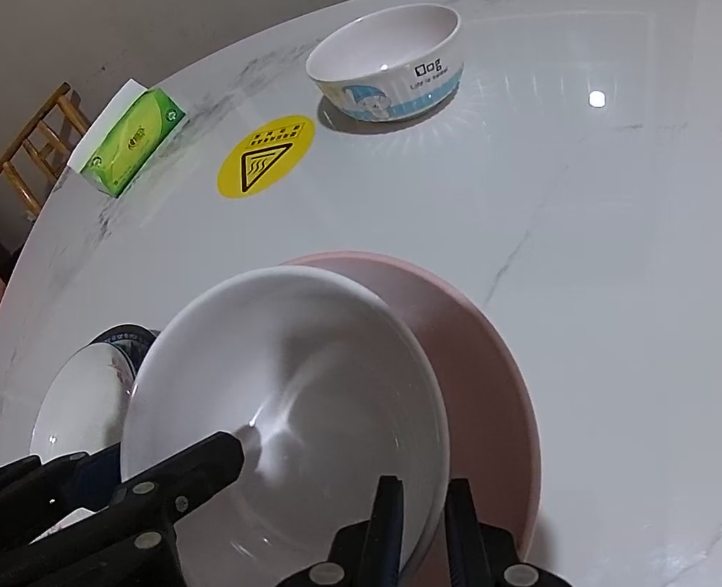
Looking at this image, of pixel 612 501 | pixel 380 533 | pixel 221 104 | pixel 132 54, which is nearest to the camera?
pixel 380 533

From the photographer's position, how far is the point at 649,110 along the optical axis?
0.777 ft

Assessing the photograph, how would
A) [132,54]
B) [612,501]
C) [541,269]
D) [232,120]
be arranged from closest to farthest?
[612,501], [541,269], [232,120], [132,54]

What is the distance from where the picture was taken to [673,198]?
199 mm

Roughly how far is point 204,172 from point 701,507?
44.8 cm

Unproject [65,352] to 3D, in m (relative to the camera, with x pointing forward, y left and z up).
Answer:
(0.372, 0.305, -0.044)

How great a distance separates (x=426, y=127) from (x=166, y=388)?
0.244 metres

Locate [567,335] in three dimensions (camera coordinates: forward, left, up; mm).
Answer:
(188, -96, -18)

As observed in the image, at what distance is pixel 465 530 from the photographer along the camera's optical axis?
8.3cm

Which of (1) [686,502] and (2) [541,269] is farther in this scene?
(2) [541,269]

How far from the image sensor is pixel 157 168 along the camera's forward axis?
1.500 feet

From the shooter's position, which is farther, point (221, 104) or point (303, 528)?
point (221, 104)

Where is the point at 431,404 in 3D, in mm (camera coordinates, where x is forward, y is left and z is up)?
(115, -19, -30)

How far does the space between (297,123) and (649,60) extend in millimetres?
302

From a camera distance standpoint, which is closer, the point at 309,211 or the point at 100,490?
the point at 100,490

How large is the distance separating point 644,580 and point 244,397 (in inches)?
7.19

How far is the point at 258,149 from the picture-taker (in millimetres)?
372

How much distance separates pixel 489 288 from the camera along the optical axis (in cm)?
21.7

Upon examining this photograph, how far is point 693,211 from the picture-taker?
0.191m

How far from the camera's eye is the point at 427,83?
0.861 feet

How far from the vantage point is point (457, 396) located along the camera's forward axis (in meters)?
0.122

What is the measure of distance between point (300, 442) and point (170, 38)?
1.374 m

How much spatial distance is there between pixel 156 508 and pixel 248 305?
0.250 feet
